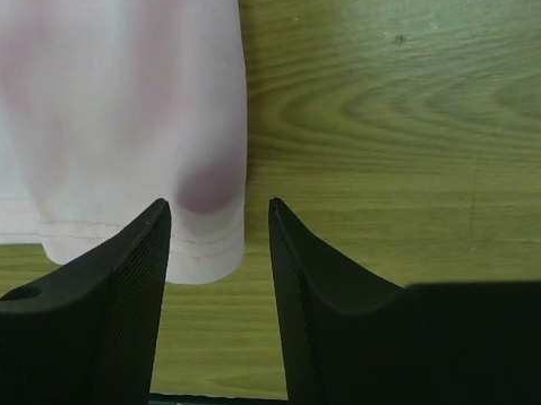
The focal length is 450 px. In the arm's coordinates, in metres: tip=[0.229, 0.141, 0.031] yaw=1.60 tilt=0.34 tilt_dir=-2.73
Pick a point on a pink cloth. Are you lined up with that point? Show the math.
Pink cloth: at (57, 66)
Where the gripper would land: (222, 189)
Error right in the image ≈ -0.054 m
Error up in the image ≈ 0.043 m
Image right, in the arm's axes = (cos(yaw), sin(yaw)) = (cos(1.60), sin(1.60)) = (-0.029, 1.000)
Image up, in the arm's axes = (-sin(yaw), cos(yaw)) = (-1.000, -0.029)
Move = error right * image right + error up * image up = -0.054 * (-0.029, 1.000) + 0.043 * (-1.000, -0.029) = (-0.041, -0.055) m
Target = tip + move = (0.229, 0.141) + (-0.041, -0.055) = (0.188, 0.086) m
Distance to move = sqrt((-0.041)^2 + (-0.055)^2) = 0.069 m
Lined up (within 0.02 m)? 0.069 >= 0.02, so no
